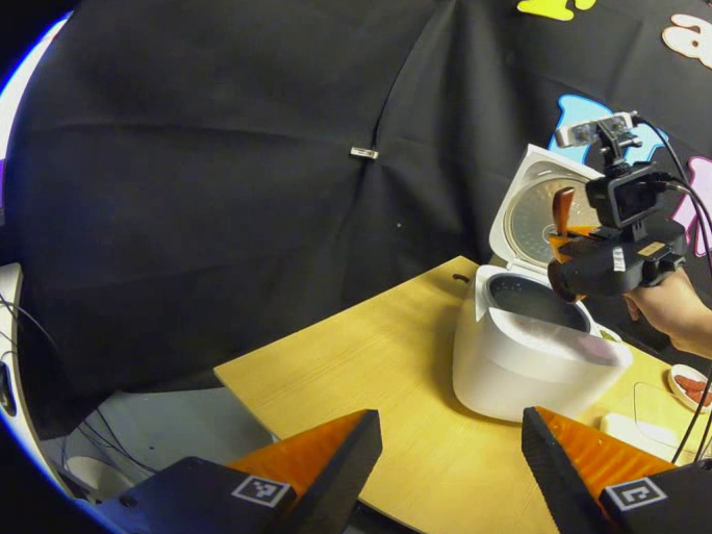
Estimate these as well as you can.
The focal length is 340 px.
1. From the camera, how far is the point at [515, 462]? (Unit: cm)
approximately 33.8 centimeters
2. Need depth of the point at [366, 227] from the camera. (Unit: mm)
approximately 1073 millimeters
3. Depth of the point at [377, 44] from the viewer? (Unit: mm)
approximately 749 millimeters
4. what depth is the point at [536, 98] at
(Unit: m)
approximately 0.732 meters
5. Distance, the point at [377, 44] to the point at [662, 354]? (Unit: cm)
approximately 135.8 centimeters
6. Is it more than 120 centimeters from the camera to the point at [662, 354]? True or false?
false
